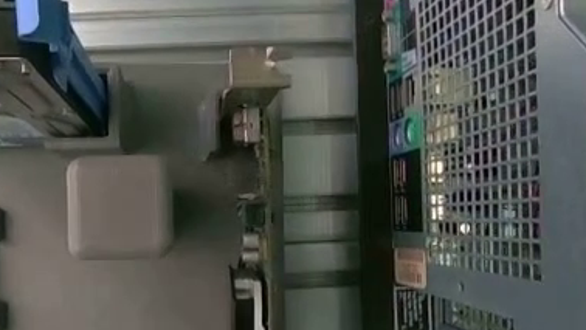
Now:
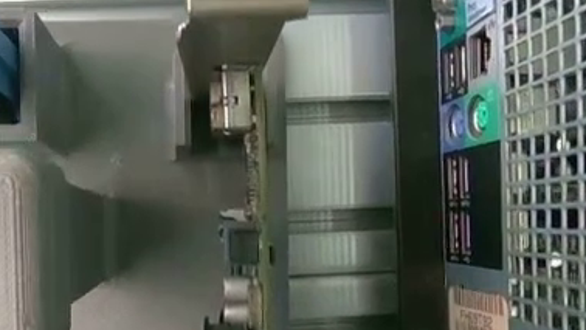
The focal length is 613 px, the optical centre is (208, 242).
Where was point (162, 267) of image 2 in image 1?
[195, 235]
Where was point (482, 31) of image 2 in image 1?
[411, 76]
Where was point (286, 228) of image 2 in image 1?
[282, 208]
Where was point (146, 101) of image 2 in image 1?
[185, 119]
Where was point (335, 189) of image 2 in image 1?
[317, 181]
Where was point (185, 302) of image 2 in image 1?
[211, 260]
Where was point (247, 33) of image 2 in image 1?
[260, 93]
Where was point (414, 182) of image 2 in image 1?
[371, 175]
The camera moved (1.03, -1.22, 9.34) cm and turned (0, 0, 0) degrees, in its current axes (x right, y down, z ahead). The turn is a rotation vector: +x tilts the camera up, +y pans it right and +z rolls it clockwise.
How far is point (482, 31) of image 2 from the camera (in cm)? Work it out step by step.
Match in image 1: (411, 76)
Lens distortion: small
Corrected for the turn = (411, 76) rotated by (0, 0, 0) degrees = (411, 76)
Parallax in x = 411 - 482 = -71 px
Pixels from centre = 411 - 208 = 203 px
Depth = (focal length * move right - pixels from centre * move ahead) / parallax = (613 * 1.03 - 203 * 9.34) / (-71) = (631.39 - 1896.02) / (-71) = -1264.63 / (-71) = 17.8 cm
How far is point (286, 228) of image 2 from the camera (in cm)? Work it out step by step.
Match in image 1: (282, 208)
Lens distortion: small
Corrected for the turn = (282, 208) rotated by (0, 0, 0) degrees = (282, 208)
Parallax in y = 208 - 228 = -20 px
Pixels from centre = 208 - 242 = -34 px
Depth = (focal length * move down - pixels from centre * move ahead) / parallax = (613 * (-1.22) - (-34) * 9.34) / (-20) = (-747.86 - (-317.56)) / (-20) = -430.3 / (-20) = 21.5 cm
